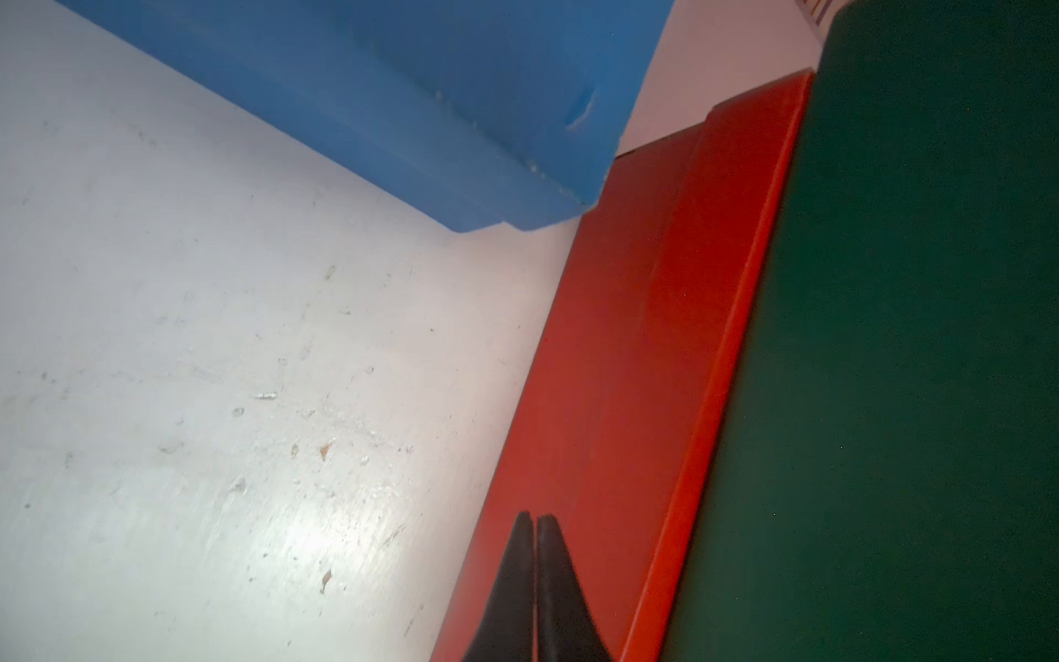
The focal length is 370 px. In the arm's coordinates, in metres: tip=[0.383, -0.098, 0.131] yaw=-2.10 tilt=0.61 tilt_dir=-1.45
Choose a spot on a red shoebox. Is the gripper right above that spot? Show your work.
Red shoebox: at (641, 343)
Going straight down, the gripper lands at: (423, 405)
Error right in the picture ≈ 0.067 m
Error up in the picture ≈ 0.037 m
Picture right, in the arm's axes = (cos(yaw), sin(yaw)) = (cos(-2.10), sin(-2.10)) = (-0.505, -0.863)
Picture up, in the arm's axes = (-sin(yaw), cos(yaw)) = (0.863, -0.505)
Move = error right * picture right + error up * picture up = 0.067 * (-0.505, -0.863) + 0.037 * (0.863, -0.505) = (-0.002, -0.077) m
New position = tip + move = (0.383, -0.098) + (-0.002, -0.077) = (0.381, -0.175) m
Length of the move = sqrt((-0.002)^2 + (-0.077)^2) = 0.077 m
Lined up (within 0.02 m)? 0.077 >= 0.02, so no
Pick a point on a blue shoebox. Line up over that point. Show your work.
Blue shoebox: at (459, 114)
Going straight down, the gripper lands at: (423, 405)
Error right in the picture ≈ -0.016 m (measured parallel to the ground, though from here the point appears right of the landing spot)
Error up in the picture ≈ 0.093 m
Picture right, in the arm's axes = (cos(yaw), sin(yaw)) = (cos(-2.10), sin(-2.10)) = (-0.505, -0.863)
Picture up, in the arm's axes = (-sin(yaw), cos(yaw)) = (0.863, -0.505)
Move = error right * picture right + error up * picture up = -0.016 * (-0.505, -0.863) + 0.093 * (0.863, -0.505) = (0.088, -0.033) m
New position = tip + move = (0.383, -0.098) + (0.088, -0.033) = (0.471, -0.131) m
Length of the move = sqrt(0.088^2 + (-0.033)^2) = 0.094 m
Lined up before the move (within 0.02 m)? 0.094 >= 0.02, so no
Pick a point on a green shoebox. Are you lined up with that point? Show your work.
Green shoebox: at (916, 343)
Going straight down, the gripper lands at: (423, 405)
Error right in the picture ≈ 0.076 m
Error up in the picture ≈ 0.047 m
Picture right, in the arm's axes = (cos(yaw), sin(yaw)) = (cos(-2.10), sin(-2.10)) = (-0.505, -0.863)
Picture up, in the arm's axes = (-sin(yaw), cos(yaw)) = (0.863, -0.505)
Move = error right * picture right + error up * picture up = 0.076 * (-0.505, -0.863) + 0.047 * (0.863, -0.505) = (0.002, -0.089) m
New position = tip + move = (0.383, -0.098) + (0.002, -0.089) = (0.385, -0.187) m
Length of the move = sqrt(0.002^2 + (-0.089)^2) = 0.089 m
Lined up (within 0.02 m)? 0.089 >= 0.02, so no
